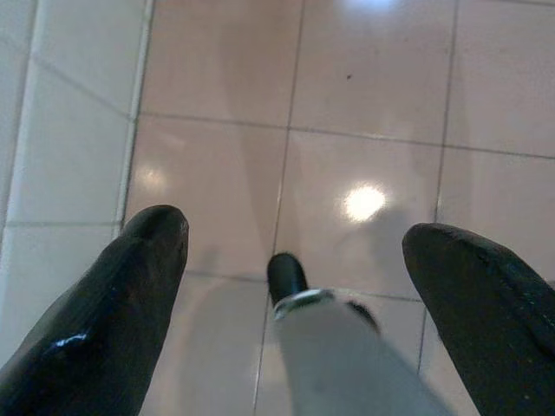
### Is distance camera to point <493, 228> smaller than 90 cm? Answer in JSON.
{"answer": true}

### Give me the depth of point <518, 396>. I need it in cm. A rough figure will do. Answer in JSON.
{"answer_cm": 6}

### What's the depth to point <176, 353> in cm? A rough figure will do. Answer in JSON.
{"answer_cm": 65}

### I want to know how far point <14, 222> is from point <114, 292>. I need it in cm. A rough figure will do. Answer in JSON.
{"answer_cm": 43}

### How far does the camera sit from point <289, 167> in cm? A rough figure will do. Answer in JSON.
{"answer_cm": 65}

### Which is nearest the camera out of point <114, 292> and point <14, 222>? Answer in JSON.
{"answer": "point <114, 292>"}

